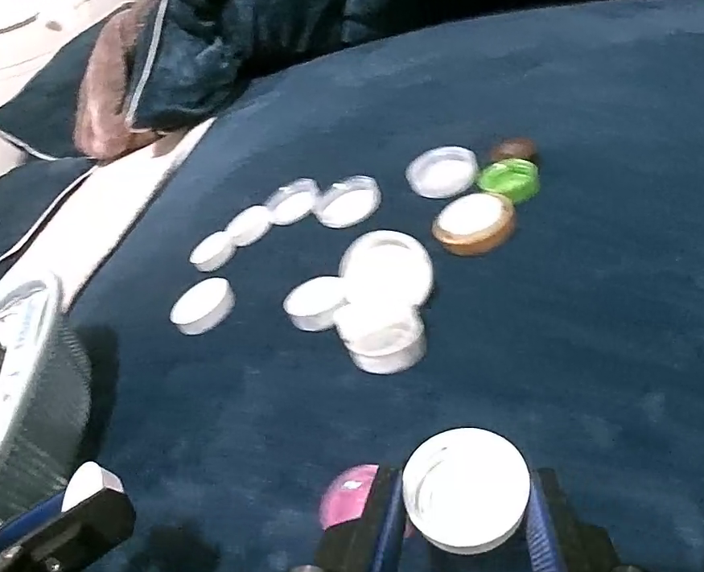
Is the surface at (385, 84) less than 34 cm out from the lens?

no

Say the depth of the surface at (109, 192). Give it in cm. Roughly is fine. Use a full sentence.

Measured from the camera, the surface at (109, 192) is 72 cm away.

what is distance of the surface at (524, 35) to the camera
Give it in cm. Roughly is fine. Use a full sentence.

The camera is separated from the surface at (524, 35) by 45 cm.

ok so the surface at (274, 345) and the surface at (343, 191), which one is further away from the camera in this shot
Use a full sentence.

Seen from the camera, of the surface at (274, 345) and the surface at (343, 191) the further one is the surface at (343, 191).

